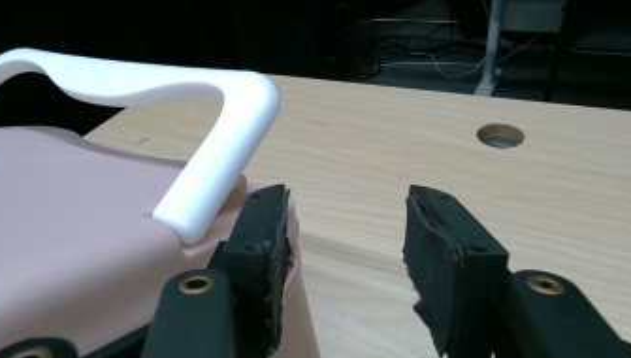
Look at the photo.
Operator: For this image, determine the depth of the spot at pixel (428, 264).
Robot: 8.6 cm
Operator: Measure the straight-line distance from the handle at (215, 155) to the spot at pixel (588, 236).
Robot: 32.9 cm
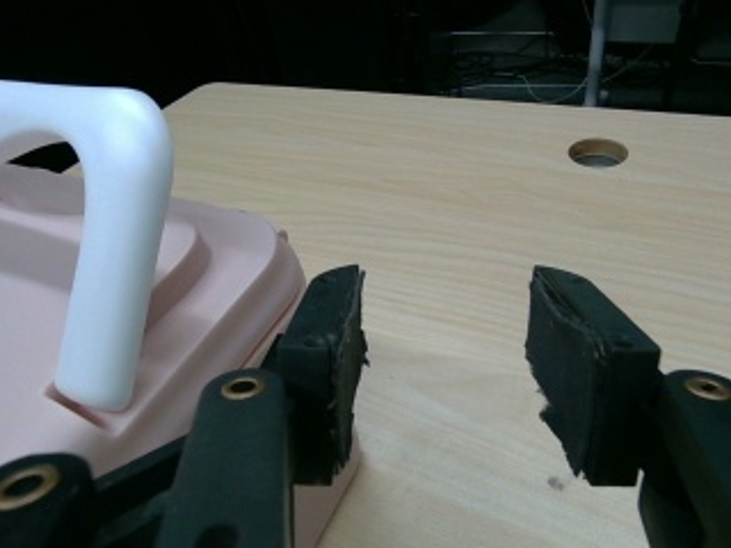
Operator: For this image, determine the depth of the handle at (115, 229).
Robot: 11.7 cm
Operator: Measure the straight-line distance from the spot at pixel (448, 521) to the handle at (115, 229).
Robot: 19.2 cm
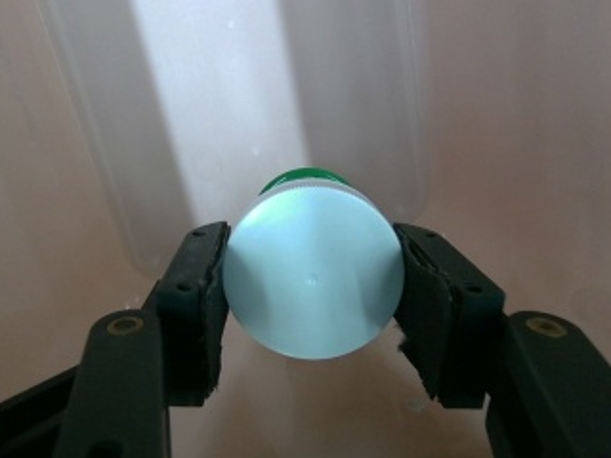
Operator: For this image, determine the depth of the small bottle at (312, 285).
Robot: 9.0 cm
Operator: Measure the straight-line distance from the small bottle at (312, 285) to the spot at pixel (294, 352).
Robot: 1.6 cm
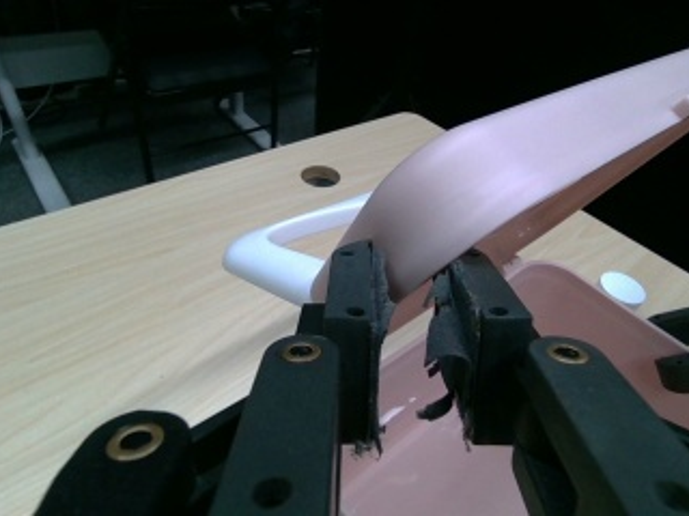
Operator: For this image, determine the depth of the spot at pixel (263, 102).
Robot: 207.9 cm
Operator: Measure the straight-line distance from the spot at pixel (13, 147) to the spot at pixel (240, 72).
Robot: 92.7 cm
